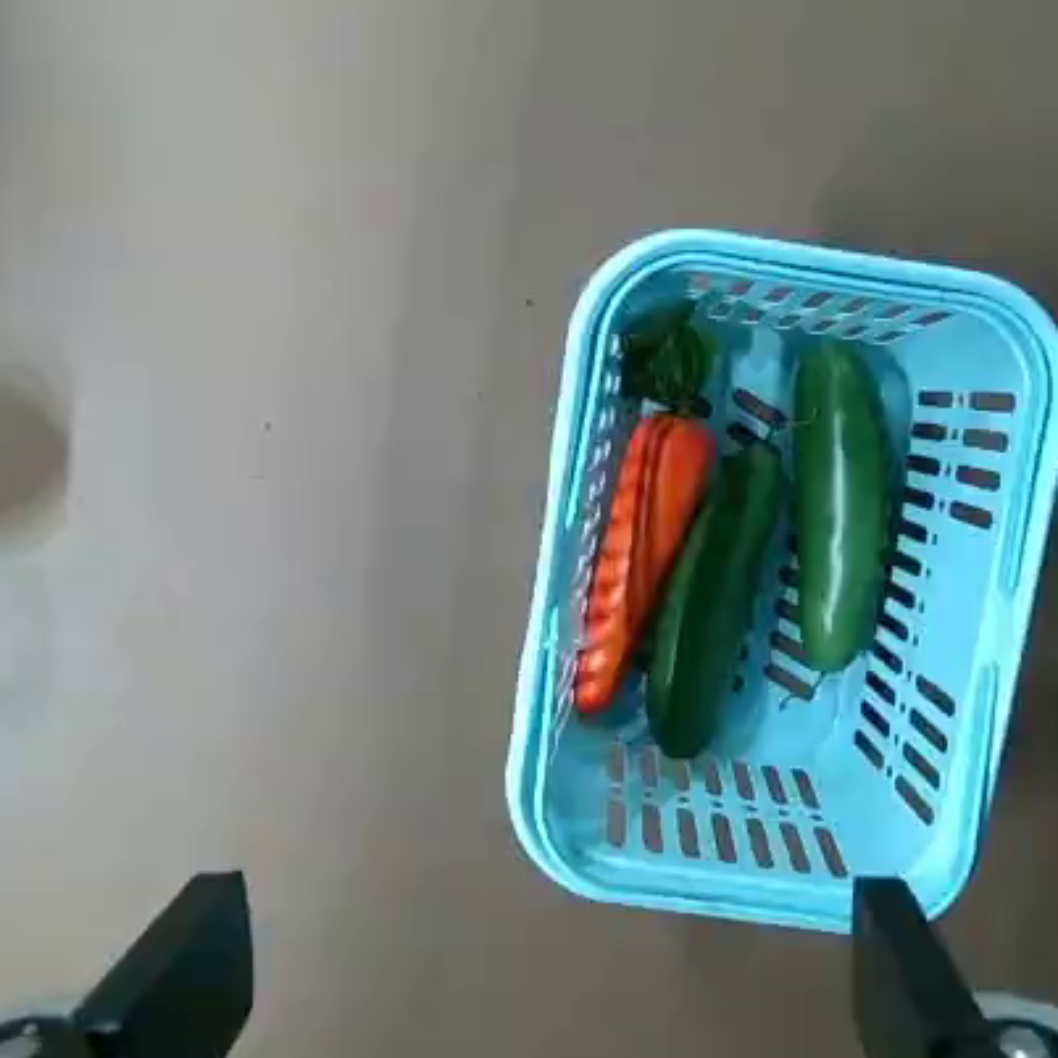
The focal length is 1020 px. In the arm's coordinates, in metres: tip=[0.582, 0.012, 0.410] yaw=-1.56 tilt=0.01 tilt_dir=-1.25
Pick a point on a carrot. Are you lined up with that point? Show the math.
Carrot: pixel (632, 551)
Where the gripper would land: (595, 555)
Offset right in the picture ≈ 0.019 m
Offset up in the picture ≈ 0.001 m
Picture right, in the arm's axes = (cos(yaw), sin(yaw)) = (cos(-1.56), sin(-1.56)) = (0.011, -1.000)
Picture up, in the arm's axes = (-sin(yaw), cos(yaw)) = (1.000, 0.011)
Move = offset right × picture right + offset up × picture up = 0.019 × (0.011, -1.000) + 0.001 × (1.000, 0.011) = (0.001, -0.019) m
New position = tip + move = (0.582, 0.012) + (0.001, -0.019) = (0.583, -0.007) m
Distance to move = √(0.001² + (-0.019)²) = 0.019 m
Lined up (within 0.02 m)? 0.019 < 0.02, so yes
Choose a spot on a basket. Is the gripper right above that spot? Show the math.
Basket: pixel (790, 572)
Where the gripper would land: (595, 555)
Offset right in the picture ≈ 0.106 m
Offset up in the picture ≈ -0.017 m
Picture right, in the arm's axes = (cos(yaw), sin(yaw)) = (cos(-1.56), sin(-1.56)) = (0.011, -1.000)
Picture up, in the arm's axes = (-sin(yaw), cos(yaw)) = (1.000, 0.011)
Move = offset right × picture right + offset up × picture up = 0.106 × (0.011, -1.000) + (-0.017) × (1.000, 0.011) = (-0.016, -0.106) m
New position = tip + move = (0.582, 0.012) + (-0.016, -0.106) = (0.566, -0.094) m
Distance to move = √((-0.016)² + (-0.106)²) = 0.107 m
Lined up (within 0.02 m)? 0.107 ≥ 0.02, so no
